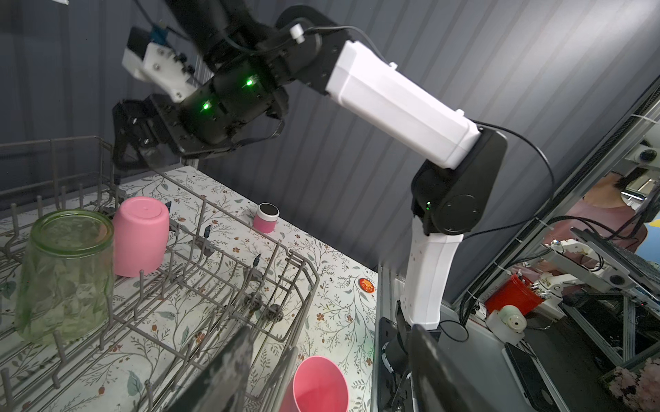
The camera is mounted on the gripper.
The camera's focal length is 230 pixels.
Is the translucent green tumbler within a radius of 700mm around the gripper fingertips? (Y/N)
Answer: Y
Looking at this frame, should the TCP go left to align with the pink cup at [141, 220]? (Y/N)
Answer: Y
The pink cup at [141, 220]: still ahead of the fingertips after they advance 300mm in the direction they face? (Y/N)
Answer: N
